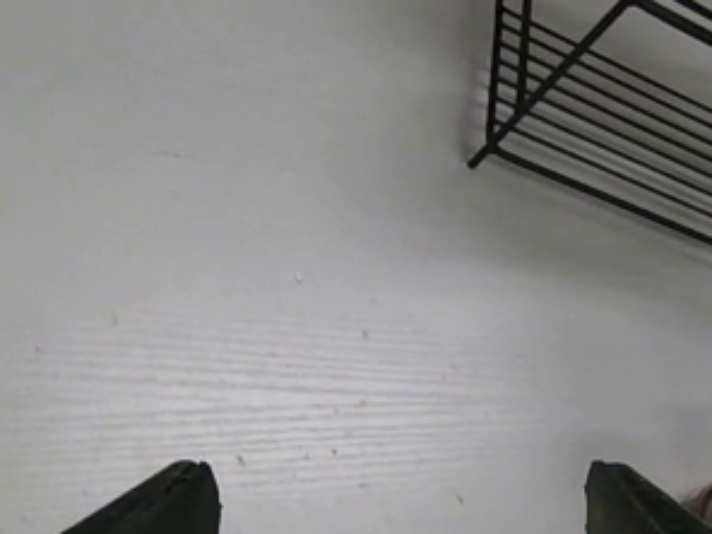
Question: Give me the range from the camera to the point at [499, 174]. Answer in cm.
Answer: 53.0 centimetres.

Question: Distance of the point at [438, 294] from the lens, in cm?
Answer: 47.8 centimetres.

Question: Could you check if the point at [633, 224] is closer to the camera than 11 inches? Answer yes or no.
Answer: No.

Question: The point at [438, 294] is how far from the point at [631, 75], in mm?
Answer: 235 millimetres.

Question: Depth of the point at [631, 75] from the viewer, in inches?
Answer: 24.1 inches.

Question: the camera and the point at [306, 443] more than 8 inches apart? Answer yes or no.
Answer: Yes.

